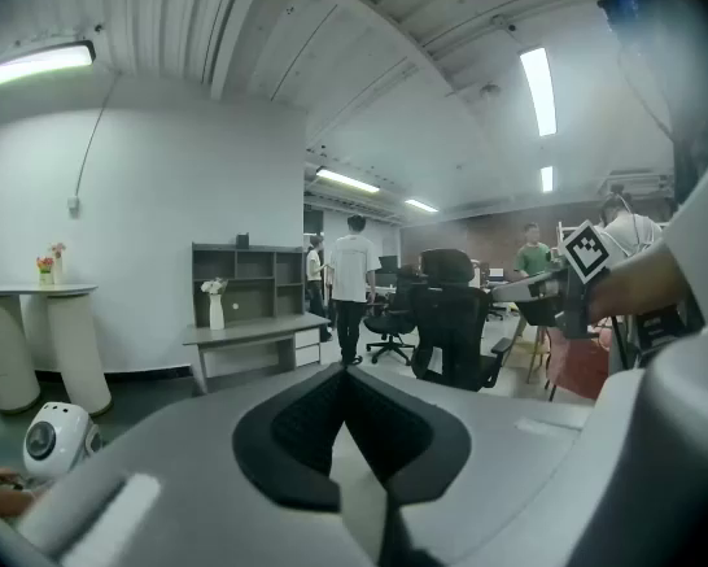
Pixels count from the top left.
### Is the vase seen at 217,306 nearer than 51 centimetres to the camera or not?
No

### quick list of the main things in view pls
Gripper jaws, shelving unit, flowers, chairs, people, ceiling lights, square marker

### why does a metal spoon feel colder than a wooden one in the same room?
Metal conducts heat away from your hand faster than wood does.

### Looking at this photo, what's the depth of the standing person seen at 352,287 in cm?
213 centimetres

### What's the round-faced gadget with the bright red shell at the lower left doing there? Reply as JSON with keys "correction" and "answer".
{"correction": "its shell is white, not red", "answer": "it's at the lower left edge near a hand, but its purpose isn't clear"}

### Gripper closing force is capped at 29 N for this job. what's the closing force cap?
29 N

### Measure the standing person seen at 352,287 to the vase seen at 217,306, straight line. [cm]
133 centimetres

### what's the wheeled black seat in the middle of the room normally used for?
It's an office chair, used for sitting on while working at a desk.

